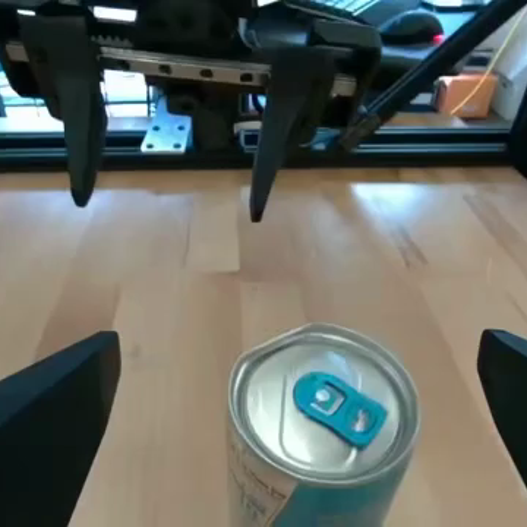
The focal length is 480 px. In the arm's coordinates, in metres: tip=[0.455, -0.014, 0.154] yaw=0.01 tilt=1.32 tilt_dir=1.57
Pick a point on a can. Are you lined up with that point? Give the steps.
Can: at (322, 403)
Going straight down, the gripper lands at: (282, 422)
Offset right in the image ~ 0.011 m
Offset up in the image ~ 0.005 m
Image right, in the arm's axes = (cos(yaw), sin(yaw)) = (cos(0.01), sin(0.01)) = (1.000, 0.010)
Image up, in the arm's axes = (-sin(yaw), cos(yaw)) = (-0.010, 1.000)
Move = offset right * image right + offset up * image up = 0.011 * (1.000, 0.010) + 0.005 * (-0.010, 1.000) = (0.011, 0.005) m
Goal = tip + move = (0.455, -0.014) + (0.011, 0.005) = (0.466, -0.009) m
Distance to move = sqrt(0.011**2 + 0.005**2) = 0.012 m
Lined up (within 0.02 m)? 0.012 < 0.02, so yes
